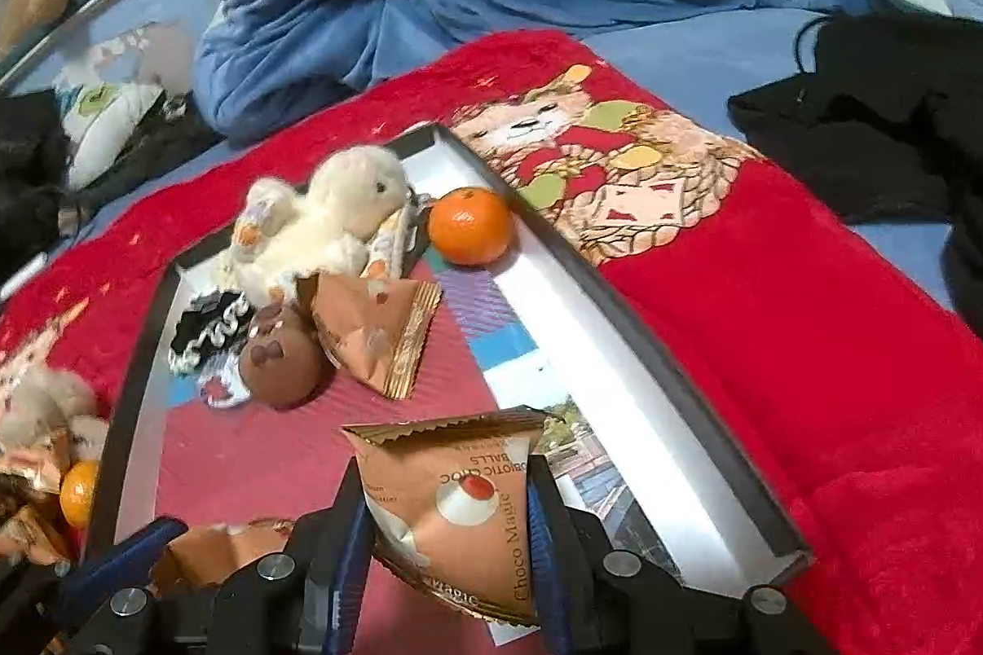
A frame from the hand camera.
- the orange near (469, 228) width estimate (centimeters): 3.8
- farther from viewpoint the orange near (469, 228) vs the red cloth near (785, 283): orange
